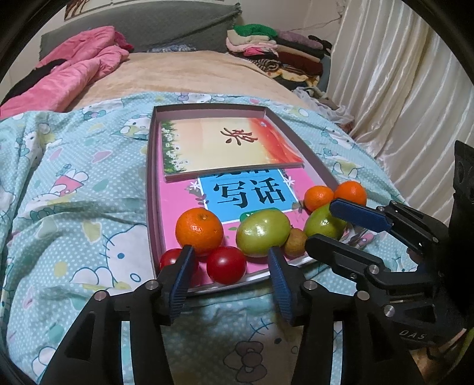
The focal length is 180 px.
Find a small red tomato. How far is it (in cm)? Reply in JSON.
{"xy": [226, 265], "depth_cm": 12.8}
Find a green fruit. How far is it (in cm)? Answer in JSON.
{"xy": [267, 227], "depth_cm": 14.8}
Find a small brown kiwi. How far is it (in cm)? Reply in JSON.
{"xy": [293, 248], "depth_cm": 15.7}
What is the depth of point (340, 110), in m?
1.054
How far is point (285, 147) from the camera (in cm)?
27.9
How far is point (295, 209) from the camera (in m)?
0.212
